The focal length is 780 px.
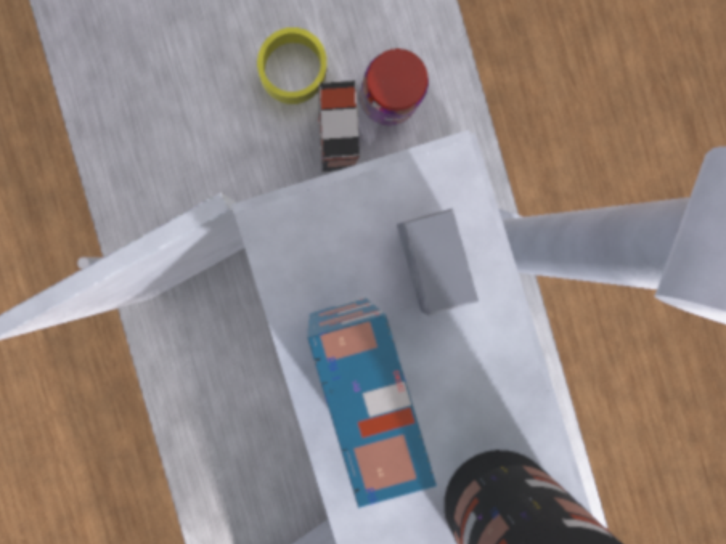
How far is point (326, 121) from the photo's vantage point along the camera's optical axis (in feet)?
2.94

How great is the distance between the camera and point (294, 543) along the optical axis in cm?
107.0

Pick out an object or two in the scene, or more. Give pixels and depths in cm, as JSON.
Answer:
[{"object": "box", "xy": [338, 125], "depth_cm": 89.6}, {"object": "jar", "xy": [394, 87], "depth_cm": 96.3}, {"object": "block", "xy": [437, 262], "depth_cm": 50.2}]

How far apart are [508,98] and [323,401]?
1611 mm

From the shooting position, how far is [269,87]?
1.01 meters

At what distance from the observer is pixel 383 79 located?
3.157 feet

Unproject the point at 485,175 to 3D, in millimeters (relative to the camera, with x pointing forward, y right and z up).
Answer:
(540, 81, 65)

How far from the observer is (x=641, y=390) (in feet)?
6.72

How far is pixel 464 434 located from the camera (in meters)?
0.54

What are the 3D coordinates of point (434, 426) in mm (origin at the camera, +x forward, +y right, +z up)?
(542, 47, -105)

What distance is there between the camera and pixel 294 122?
106.4cm

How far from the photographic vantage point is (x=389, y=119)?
101.9cm
